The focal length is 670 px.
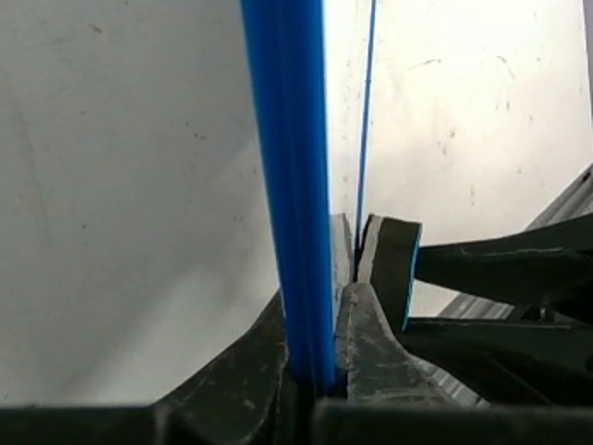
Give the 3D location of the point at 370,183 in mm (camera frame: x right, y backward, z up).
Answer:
(41, -361, 21)

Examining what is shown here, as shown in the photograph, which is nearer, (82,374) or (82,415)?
(82,415)

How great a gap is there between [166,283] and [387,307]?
3.38 inches

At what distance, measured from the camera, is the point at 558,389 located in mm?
216

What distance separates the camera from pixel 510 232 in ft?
1.697

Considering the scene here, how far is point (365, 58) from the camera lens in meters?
0.355

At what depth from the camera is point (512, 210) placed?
0.519m

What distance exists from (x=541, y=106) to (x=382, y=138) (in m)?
0.263

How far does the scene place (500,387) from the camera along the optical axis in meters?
0.234

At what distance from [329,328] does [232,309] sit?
0.197 metres

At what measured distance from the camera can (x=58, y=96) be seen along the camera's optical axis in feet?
0.718

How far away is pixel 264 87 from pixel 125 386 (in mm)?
201

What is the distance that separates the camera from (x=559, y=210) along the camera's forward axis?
61.7 centimetres

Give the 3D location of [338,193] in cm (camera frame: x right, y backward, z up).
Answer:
(2.2, -33.7, 1.5)

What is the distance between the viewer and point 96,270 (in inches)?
9.13

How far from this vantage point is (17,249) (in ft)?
0.690

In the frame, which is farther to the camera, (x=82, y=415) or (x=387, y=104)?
(x=387, y=104)

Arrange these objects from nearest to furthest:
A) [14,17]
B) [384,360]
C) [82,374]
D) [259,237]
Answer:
[384,360], [14,17], [82,374], [259,237]

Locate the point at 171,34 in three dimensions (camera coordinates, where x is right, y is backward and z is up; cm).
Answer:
(-4.6, -25.3, 7.0)

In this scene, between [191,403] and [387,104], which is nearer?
[191,403]

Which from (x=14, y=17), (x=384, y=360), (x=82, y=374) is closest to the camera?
(x=384, y=360)

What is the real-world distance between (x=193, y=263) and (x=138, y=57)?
79mm
